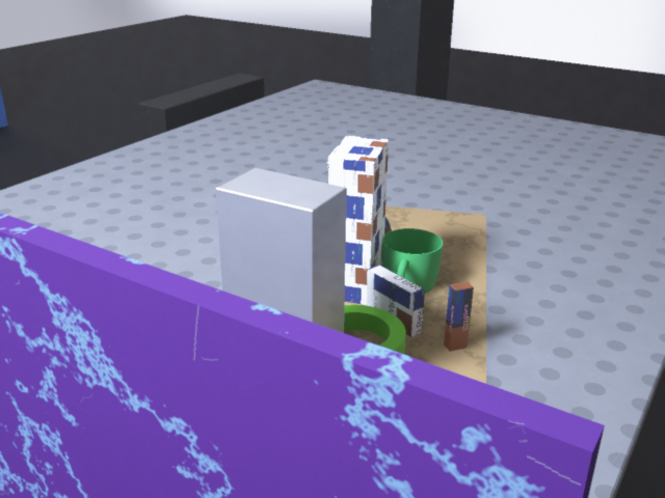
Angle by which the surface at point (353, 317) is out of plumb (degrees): 2 deg
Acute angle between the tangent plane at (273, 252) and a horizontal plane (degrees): 90 deg
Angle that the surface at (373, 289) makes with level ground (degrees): 90 deg
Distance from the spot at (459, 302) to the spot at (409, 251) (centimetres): 19.8 cm
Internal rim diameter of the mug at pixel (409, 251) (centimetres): 7.5 cm
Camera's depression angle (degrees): 26 deg
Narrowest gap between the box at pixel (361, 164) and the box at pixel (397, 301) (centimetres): 0.7 cm
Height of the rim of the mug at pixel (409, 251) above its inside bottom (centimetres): 5.6 cm
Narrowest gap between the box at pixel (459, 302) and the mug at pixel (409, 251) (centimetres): 8.9 cm
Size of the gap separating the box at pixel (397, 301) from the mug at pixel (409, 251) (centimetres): 1.4 cm
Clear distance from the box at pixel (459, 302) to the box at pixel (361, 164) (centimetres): 11.9 cm
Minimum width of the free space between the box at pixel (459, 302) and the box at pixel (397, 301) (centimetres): 3.4 cm
